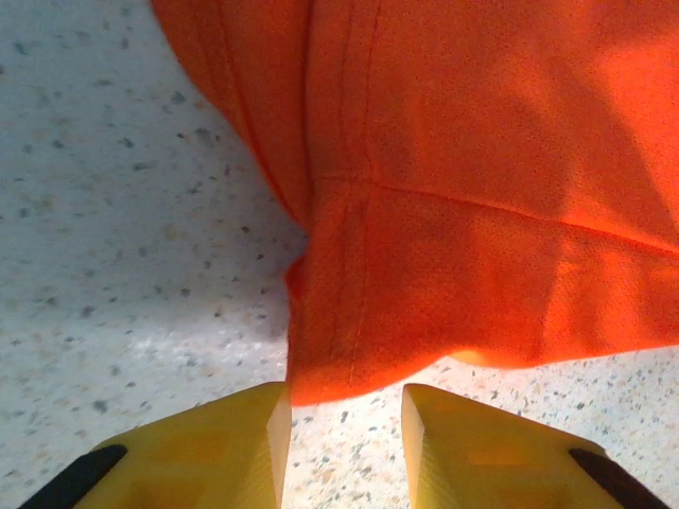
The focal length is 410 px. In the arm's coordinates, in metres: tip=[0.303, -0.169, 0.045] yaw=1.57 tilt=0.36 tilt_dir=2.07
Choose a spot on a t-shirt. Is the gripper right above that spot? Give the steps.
T-shirt: at (340, 351)
Going straight down, the gripper lands at: (320, 356)
Offset right in the image ≈ 0.006 m
Offset up in the image ≈ 0.000 m
Image right, in the arm's axes = (cos(yaw), sin(yaw)) = (cos(1.57), sin(1.57)) = (0.001, 1.000)
Image up, in the arm's axes = (-sin(yaw), cos(yaw)) = (-1.000, 0.001)
Move = offset right × image right + offset up × image up = 0.006 × (0.001, 1.000) + 0.000 × (-1.000, 0.001) = (0.000, 0.006) m
Goal = tip + move = (0.303, -0.169) + (0.000, 0.006) = (0.303, -0.163) m
Distance to move = √(0.000² + 0.006²) = 0.006 m
Lined up (within 0.02 m)? 0.006 < 0.02, so yes
